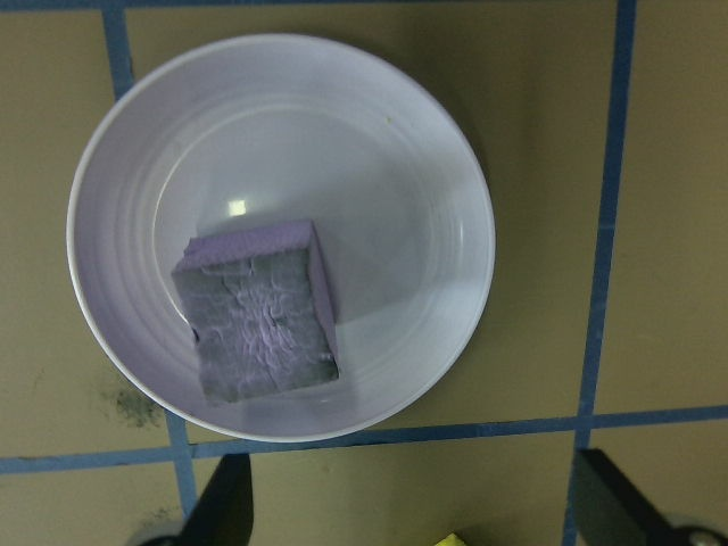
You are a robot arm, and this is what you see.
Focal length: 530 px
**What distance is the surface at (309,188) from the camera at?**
263 mm.

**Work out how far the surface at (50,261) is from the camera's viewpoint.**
266 mm.

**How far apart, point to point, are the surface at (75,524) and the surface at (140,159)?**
226 mm.

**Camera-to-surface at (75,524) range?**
313 mm.

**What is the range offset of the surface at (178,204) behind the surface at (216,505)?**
141 mm.

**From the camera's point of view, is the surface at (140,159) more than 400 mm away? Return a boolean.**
False

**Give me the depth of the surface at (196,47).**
243 mm.

